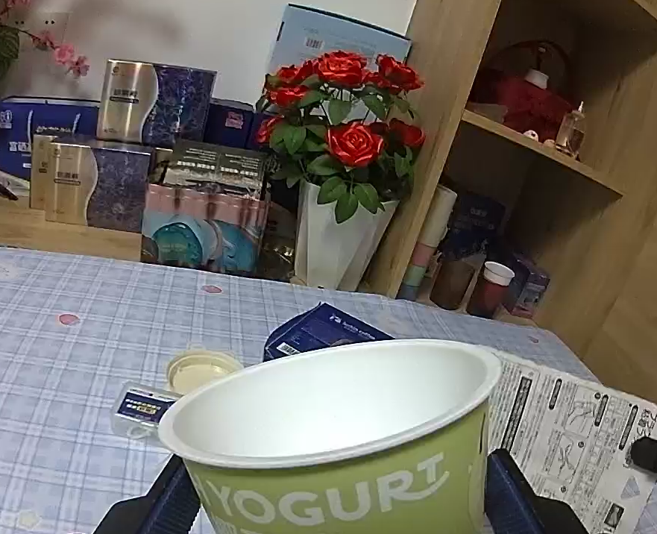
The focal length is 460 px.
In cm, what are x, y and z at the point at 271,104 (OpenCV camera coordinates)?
(-11.2, -32.0, 85.8)

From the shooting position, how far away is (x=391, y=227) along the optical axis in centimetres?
84.7

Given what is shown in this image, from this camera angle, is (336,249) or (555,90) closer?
(336,249)

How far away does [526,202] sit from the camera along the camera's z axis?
1.105 m

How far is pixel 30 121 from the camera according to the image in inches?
31.94

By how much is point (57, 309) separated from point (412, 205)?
1.878ft

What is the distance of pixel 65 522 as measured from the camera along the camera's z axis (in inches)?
10.74

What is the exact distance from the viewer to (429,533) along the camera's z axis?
79 millimetres

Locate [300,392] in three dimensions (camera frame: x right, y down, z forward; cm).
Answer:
(-0.9, 4.1, 14.7)

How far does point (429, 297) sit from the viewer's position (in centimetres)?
94.2

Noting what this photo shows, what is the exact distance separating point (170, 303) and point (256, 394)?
0.505 metres

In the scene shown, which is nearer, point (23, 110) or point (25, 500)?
point (25, 500)

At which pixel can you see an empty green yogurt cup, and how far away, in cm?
(342, 487), 7.3 cm

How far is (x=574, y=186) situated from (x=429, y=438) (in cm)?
104.7

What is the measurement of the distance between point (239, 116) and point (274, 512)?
2.984 ft

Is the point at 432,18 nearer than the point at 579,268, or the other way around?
the point at 432,18

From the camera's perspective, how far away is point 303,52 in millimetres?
884

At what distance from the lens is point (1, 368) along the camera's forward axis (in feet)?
1.290
